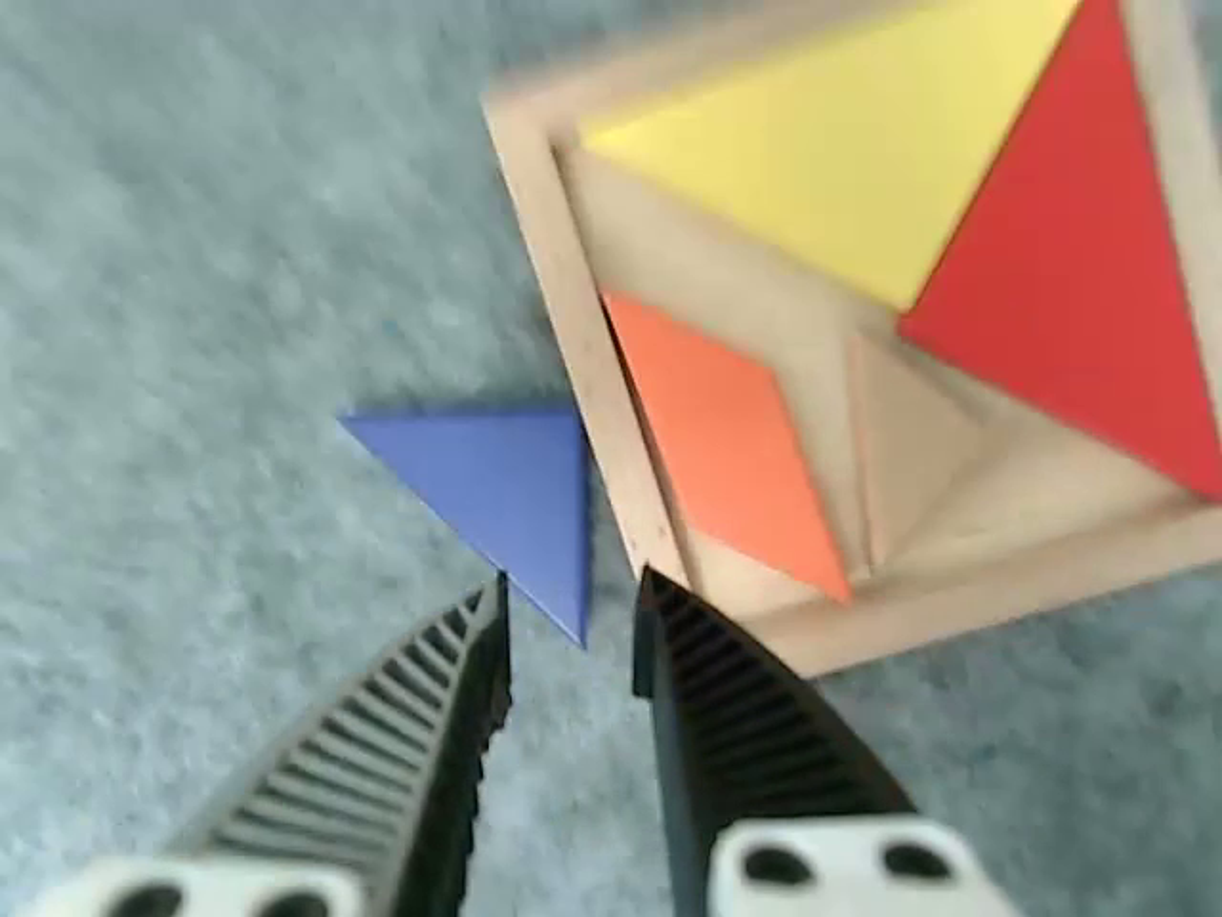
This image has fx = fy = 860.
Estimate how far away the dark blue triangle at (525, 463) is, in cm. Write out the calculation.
Actual span: about 3.6 cm
Endpoints: (459, 536), (577, 408)
Span in pixels = sqrt((577 - 459)^2 + (536 - 408)^2) = 174 px
Distance = focal length * actual span / span in pixels = 860 * 3.6 / 174 = 17.8 cm
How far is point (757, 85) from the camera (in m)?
0.153
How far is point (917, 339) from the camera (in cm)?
16.1
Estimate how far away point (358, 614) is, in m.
0.185
